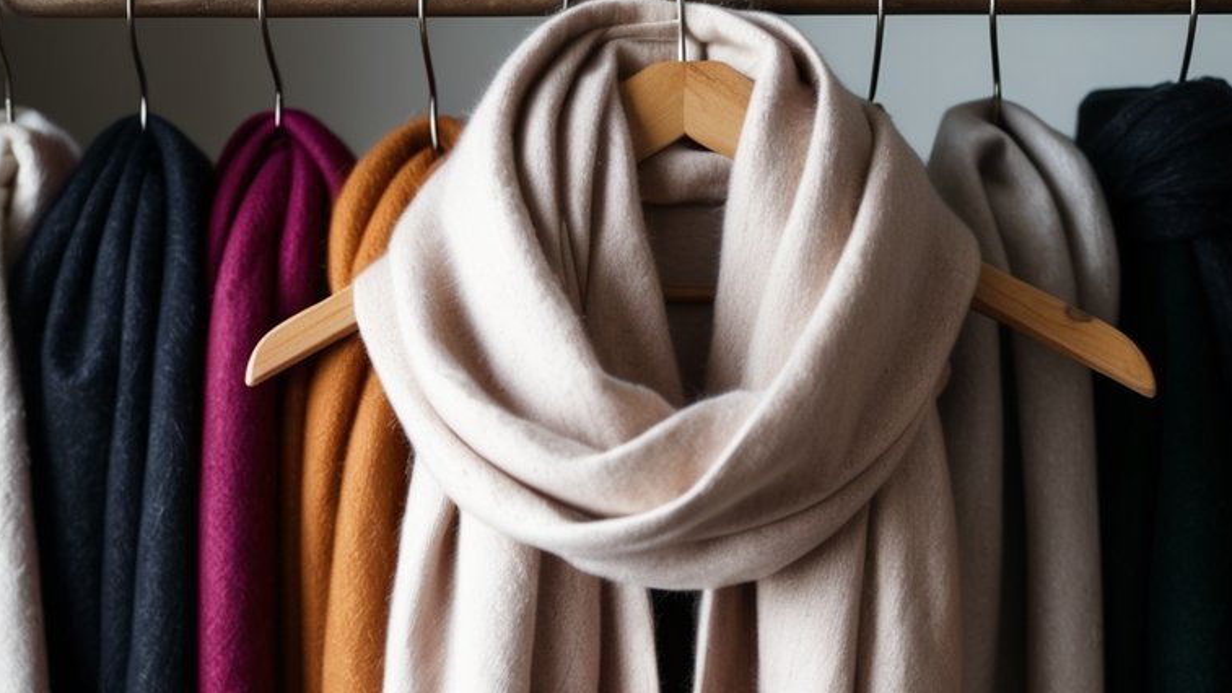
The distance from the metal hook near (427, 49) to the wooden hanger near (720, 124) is 154 millimeters.
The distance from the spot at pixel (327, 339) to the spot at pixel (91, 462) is 138 millimeters.
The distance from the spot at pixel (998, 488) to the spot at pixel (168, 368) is 407 millimeters.
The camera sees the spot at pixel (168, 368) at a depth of 945 millimeters.
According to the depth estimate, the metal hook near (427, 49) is 965 millimeters from the camera.
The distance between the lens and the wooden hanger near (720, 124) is 936 millimeters.
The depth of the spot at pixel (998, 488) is 957 millimeters.
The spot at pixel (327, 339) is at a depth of 930 millimeters.
